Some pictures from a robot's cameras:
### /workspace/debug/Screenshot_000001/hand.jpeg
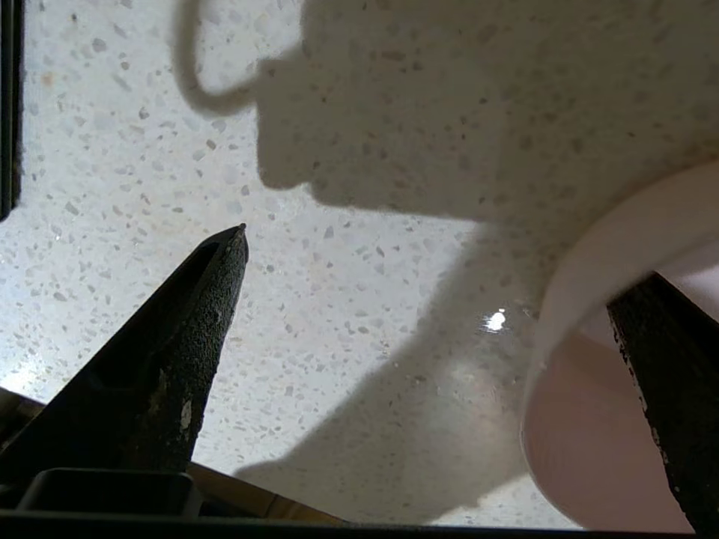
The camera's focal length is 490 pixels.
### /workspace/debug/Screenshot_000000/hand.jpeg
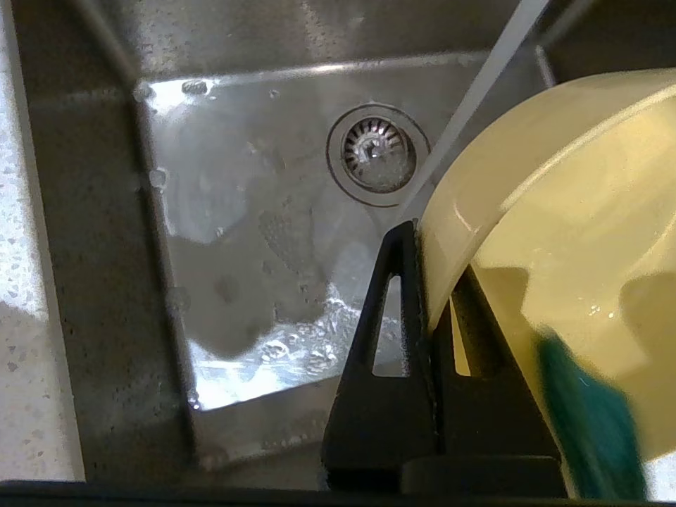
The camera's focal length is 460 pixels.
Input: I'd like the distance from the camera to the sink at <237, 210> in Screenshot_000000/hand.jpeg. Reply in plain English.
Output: Depth: 0.476 m.
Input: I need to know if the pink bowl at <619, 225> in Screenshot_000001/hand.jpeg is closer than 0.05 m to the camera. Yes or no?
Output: No
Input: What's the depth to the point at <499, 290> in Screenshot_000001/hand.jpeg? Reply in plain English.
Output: Looks like 0.156 m.
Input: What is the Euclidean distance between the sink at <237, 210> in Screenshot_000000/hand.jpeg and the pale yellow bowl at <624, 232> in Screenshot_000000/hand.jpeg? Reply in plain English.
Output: 0.382 m or so.
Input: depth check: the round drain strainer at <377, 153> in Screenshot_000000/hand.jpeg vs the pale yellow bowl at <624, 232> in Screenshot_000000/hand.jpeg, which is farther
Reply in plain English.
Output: The farther one is the round drain strainer.
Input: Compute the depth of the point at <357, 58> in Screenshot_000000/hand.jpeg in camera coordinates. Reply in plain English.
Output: About 0.516 m.
